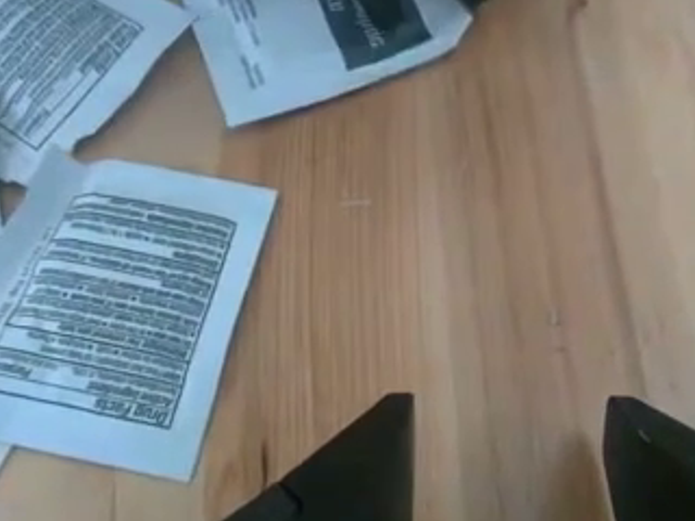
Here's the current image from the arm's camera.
**What's the camera depth reading for the spot at pixel (441, 461)? (in inches)**
4.6 inches.

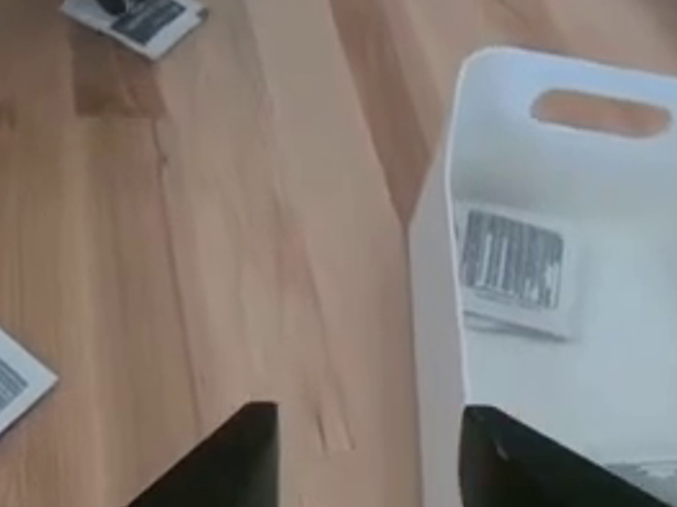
**What's the camera depth reading for the spot at pixel (232, 88)? (in inches)**
15.1 inches.

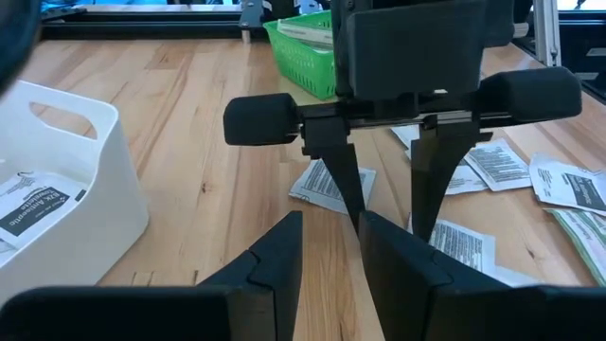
**What's the camera depth reading for the spot at pixel (568, 111)? (in inches)**
6.1 inches.

